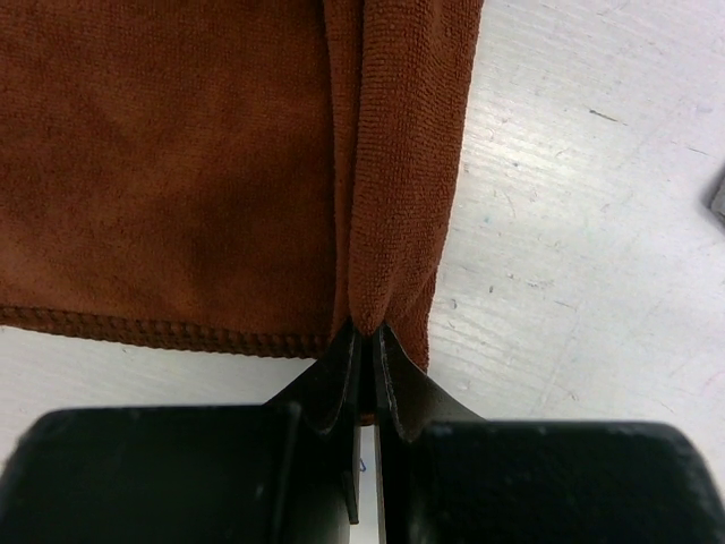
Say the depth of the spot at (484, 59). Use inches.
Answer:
5.4 in
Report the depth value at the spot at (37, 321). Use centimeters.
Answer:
15.0 cm
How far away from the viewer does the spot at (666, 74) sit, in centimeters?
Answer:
14.0 cm
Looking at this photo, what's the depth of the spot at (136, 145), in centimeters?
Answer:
14.1 cm
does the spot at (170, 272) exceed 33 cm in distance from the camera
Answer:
Nope
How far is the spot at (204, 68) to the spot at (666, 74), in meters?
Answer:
0.146 m
